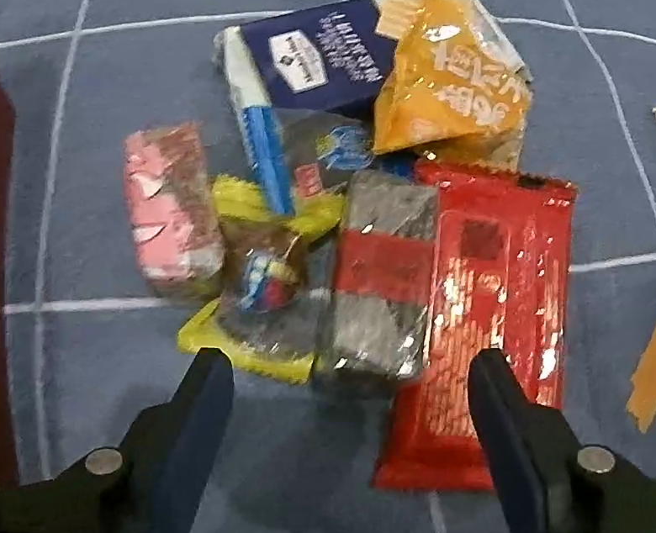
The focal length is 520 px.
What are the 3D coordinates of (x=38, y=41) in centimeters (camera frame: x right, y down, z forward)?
(-13.6, -10.0, 19.6)

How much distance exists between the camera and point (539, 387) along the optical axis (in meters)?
0.149

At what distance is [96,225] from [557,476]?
0.534 feet

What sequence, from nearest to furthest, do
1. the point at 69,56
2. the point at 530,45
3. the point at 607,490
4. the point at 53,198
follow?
the point at 607,490 < the point at 53,198 < the point at 69,56 < the point at 530,45

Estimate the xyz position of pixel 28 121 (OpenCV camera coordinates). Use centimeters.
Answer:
(-12.5, -5.7, 18.3)

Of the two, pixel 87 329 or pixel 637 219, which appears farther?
pixel 637 219

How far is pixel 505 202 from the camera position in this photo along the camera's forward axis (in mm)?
166

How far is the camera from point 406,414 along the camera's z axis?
0.149m

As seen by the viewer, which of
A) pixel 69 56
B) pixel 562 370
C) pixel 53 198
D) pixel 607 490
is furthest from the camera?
pixel 69 56

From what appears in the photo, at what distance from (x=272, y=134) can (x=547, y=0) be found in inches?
6.99

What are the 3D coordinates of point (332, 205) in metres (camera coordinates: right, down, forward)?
(0.001, -0.019, 0.162)

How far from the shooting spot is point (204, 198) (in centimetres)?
14.7

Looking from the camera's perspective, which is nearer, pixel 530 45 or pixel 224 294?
pixel 224 294

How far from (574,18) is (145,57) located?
0.702 ft

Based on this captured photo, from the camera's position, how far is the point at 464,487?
0.147 metres

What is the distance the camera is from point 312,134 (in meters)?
0.165

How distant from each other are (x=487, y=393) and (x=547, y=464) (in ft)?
0.080

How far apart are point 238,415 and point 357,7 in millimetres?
163

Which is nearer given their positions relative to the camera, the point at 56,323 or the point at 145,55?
the point at 56,323

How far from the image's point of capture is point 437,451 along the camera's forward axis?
14.6 centimetres

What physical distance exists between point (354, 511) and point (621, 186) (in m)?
0.169

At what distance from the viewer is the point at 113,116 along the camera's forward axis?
186mm

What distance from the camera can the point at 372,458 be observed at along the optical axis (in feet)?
0.511
